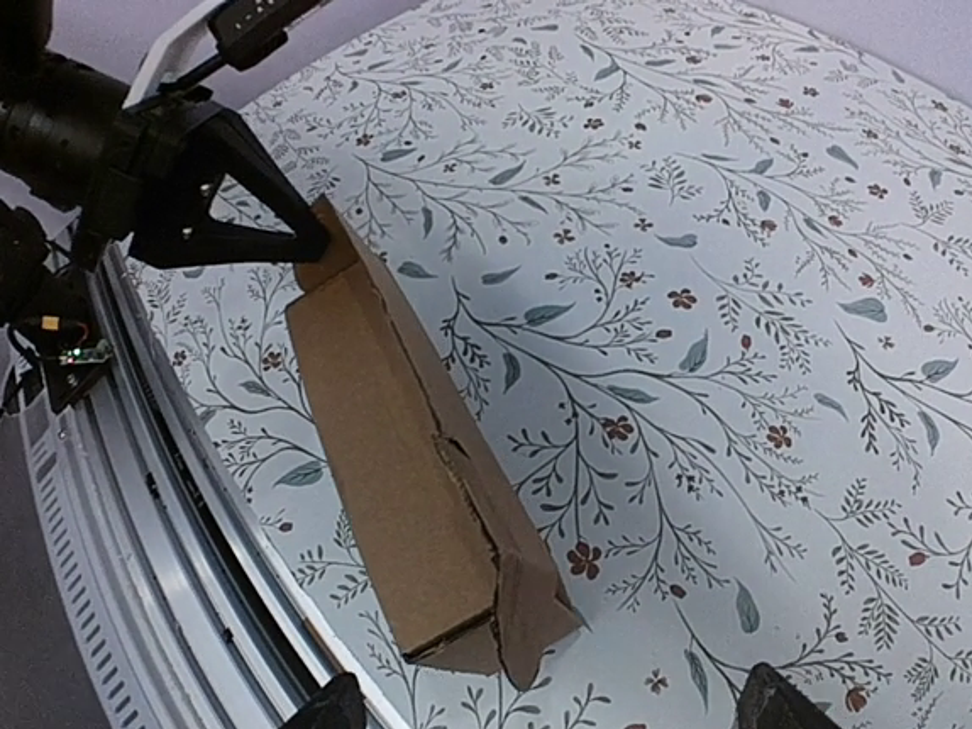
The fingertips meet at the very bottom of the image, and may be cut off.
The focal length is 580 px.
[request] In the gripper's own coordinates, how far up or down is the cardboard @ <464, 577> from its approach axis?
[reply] 3.6 centimeters down
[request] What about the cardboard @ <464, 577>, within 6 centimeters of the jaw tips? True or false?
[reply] false
